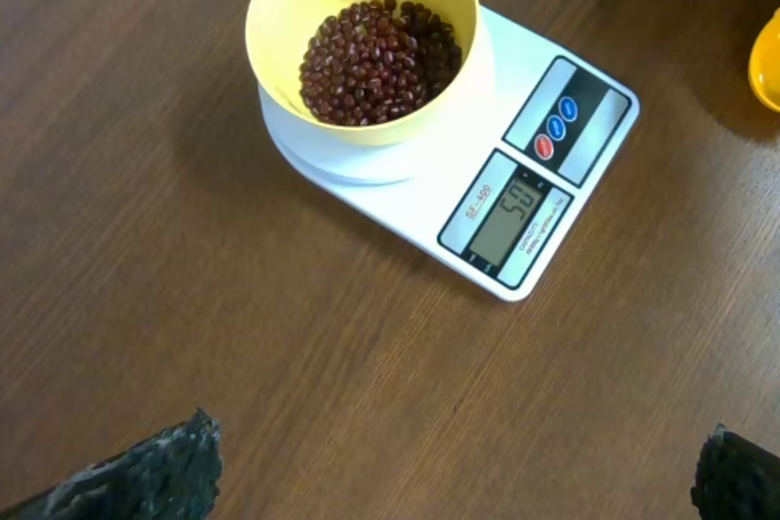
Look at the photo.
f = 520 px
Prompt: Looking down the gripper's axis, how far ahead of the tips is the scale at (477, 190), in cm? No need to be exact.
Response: 22 cm

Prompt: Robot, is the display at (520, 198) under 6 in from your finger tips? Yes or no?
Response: no

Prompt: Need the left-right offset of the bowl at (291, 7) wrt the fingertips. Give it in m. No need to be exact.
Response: left by 0.10 m

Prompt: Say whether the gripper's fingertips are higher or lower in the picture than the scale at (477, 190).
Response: lower

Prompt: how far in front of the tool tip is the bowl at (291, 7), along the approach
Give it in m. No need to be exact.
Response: 0.25 m

